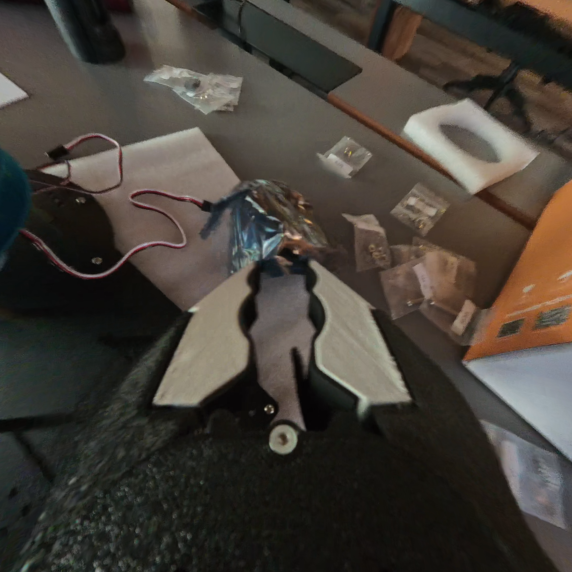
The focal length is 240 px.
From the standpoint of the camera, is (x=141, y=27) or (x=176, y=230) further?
(x=141, y=27)

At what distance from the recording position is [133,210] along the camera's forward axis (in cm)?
18.9

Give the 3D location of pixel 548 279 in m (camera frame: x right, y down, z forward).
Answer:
(0.187, -0.005, 0.171)

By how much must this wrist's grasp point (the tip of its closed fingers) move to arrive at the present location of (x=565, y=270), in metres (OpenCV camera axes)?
(0.191, 0.005, 0.011)

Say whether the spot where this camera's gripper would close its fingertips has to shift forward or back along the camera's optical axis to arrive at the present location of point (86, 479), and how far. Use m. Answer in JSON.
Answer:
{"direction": "back", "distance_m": 0.103}

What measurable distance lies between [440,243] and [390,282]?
0.255ft

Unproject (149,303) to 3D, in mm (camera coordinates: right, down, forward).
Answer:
(-88, 11, 154)

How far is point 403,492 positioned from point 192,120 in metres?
0.319

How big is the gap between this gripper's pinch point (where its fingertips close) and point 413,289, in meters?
0.117

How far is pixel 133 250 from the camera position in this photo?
0.162 meters

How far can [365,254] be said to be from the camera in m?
0.210

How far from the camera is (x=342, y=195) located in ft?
0.778

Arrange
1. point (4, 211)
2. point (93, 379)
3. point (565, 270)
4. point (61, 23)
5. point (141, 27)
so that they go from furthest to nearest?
point (141, 27) > point (61, 23) > point (565, 270) > point (93, 379) > point (4, 211)

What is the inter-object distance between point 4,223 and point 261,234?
121 mm

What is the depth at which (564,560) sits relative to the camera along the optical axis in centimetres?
14.1

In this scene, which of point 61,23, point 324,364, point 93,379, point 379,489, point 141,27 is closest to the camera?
point 379,489

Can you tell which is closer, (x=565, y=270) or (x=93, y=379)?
(x=93, y=379)

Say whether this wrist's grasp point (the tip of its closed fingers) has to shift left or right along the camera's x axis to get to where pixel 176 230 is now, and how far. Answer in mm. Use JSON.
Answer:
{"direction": "left", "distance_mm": 85}

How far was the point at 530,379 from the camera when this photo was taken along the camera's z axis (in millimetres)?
148

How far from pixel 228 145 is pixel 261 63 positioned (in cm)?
16.9

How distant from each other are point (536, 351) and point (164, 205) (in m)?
0.267

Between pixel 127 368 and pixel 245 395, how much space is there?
10.2 centimetres

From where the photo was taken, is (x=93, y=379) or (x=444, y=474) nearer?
(x=444, y=474)

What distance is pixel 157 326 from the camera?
0.150 meters

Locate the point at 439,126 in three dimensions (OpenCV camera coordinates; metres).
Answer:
(0.199, -0.207, 0.311)

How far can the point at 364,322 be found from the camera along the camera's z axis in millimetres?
88

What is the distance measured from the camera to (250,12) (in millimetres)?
373
